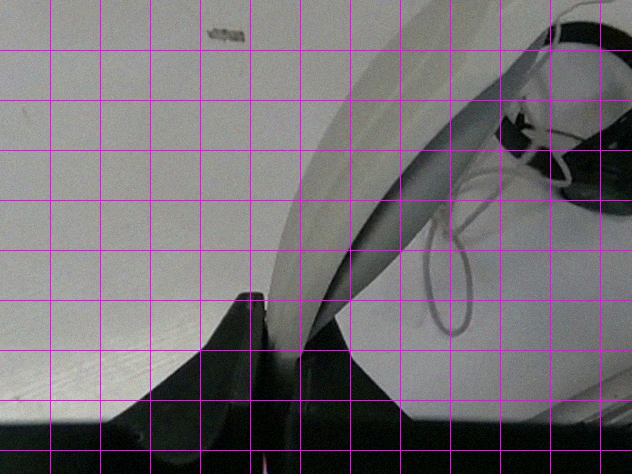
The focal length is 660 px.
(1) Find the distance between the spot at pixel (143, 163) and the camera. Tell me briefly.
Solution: Roughly 0.527 m from the viewpoint.
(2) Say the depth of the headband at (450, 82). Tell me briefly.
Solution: 0.095 m, roughly.
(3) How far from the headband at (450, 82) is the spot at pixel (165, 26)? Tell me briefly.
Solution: It's about 0.505 m.
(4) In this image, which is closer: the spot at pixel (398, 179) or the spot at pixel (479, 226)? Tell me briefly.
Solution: The nearer one is the spot at pixel (398, 179).
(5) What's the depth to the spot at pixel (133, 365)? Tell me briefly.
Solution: The camera is 0.494 m from the spot at pixel (133, 365).
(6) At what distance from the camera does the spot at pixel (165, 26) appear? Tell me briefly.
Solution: That's 0.554 m.
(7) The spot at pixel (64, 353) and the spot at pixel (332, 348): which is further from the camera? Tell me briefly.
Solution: That's the spot at pixel (64, 353).
